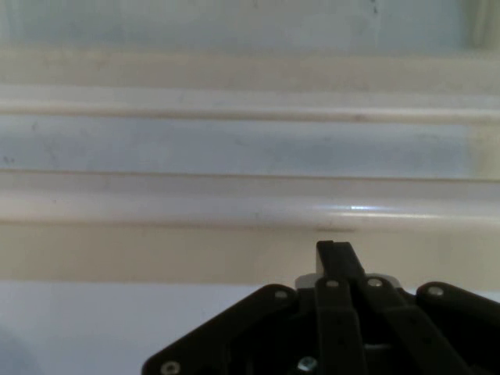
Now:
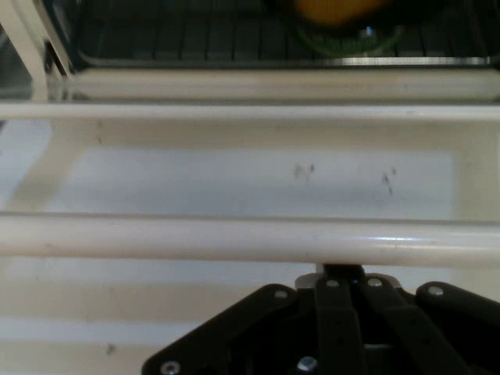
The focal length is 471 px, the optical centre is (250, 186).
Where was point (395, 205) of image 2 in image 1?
[379, 30]
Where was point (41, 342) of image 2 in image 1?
out of view
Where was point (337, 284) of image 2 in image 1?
on the gripper
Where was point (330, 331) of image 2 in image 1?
on the gripper
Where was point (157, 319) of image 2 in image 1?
[92, 160]
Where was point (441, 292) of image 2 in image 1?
on the gripper
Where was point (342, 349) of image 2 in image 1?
on the gripper
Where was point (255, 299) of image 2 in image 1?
on the gripper
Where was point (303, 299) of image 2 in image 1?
on the gripper
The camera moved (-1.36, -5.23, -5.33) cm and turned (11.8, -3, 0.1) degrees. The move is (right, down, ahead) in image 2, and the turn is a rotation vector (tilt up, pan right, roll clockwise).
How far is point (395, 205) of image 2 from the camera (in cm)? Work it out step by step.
Match in image 1: (379, 30)
Lens distortion: small
Corrected for the turn = (379, 30) rotated by (-11.8, 3, -0.1) degrees = (399, 130)
Disparity in y = 130 − 205 = -75 px
Pixels from centre = 130 − 186 = -56 px
Depth = (focal length × move down − pixels from centre × move ahead) / disparity = (471 × (-5.23) − (-56) × (-5.33)) / (-75) = (-2463.33 − 298.48) / (-75) = -2761.81 / (-75) = 36.8 cm
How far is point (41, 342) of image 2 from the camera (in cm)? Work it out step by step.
Match in image 1: out of view, so can't triangulate
Depth by eye ≈ 34.1 cm
